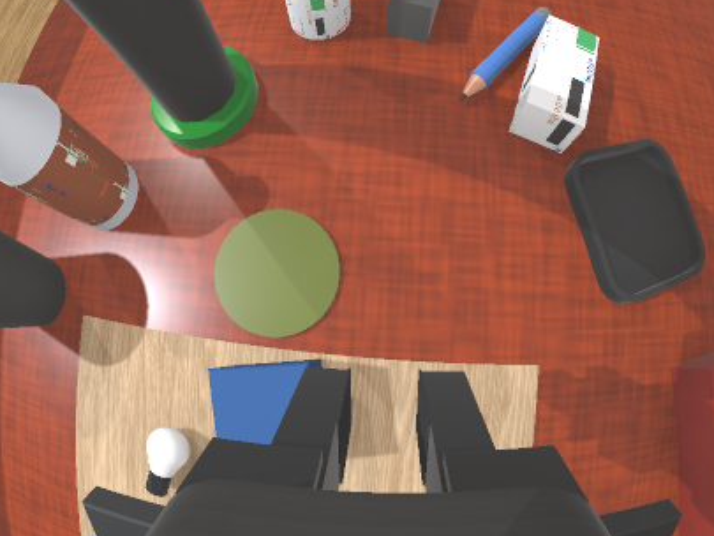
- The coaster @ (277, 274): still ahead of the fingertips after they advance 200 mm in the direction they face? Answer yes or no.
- no
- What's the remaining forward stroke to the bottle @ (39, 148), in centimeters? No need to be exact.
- Approx. 7 cm.
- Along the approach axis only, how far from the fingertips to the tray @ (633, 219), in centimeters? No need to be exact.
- 19 cm or so.
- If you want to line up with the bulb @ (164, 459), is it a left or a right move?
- Should be left.
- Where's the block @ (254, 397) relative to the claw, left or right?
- For the block @ (254, 397), it's left.
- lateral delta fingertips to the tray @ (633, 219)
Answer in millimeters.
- About 197 mm to the right.
